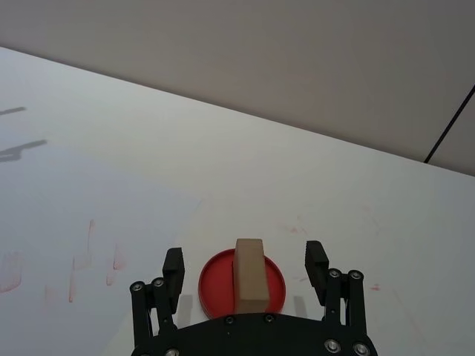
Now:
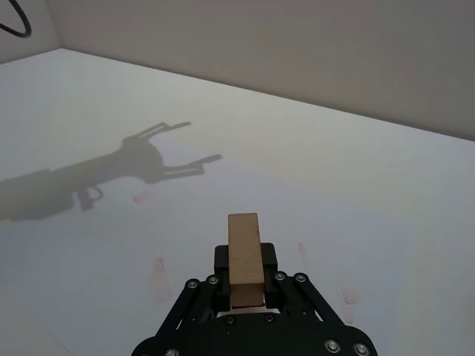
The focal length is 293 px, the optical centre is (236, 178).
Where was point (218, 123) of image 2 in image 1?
[63, 108]
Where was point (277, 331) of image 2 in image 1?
on the gripper
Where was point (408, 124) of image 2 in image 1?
[247, 111]
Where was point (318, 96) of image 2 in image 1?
[172, 83]
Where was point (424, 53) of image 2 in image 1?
[246, 48]
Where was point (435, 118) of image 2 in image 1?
[265, 106]
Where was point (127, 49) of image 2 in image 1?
out of view
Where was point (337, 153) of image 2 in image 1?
[172, 137]
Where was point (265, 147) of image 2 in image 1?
[104, 132]
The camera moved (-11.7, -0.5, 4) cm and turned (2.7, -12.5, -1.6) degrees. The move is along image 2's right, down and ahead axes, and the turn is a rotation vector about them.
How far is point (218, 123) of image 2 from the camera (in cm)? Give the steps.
In image 1: (63, 108)
Lens distortion: small
Corrected for the turn = (63, 108) rotated by (-2.7, 12.5, 1.6) degrees = (143, 125)
Shift in x = 143 - 218 = -75 px
Pixels from centre = 143 - 236 = -93 px
Depth = (focal length * move right - pixels from centre * move ahead) / shift = (293 * (-11.7) - (-93) * 4) / (-75) = (-3428.1 - (-372)) / (-75) = -3056.1 / (-75) = 40.7 cm
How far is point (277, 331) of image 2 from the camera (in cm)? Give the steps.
In image 1: it moves with the camera, so can't triangulate
Depth ≈ 10.6 cm
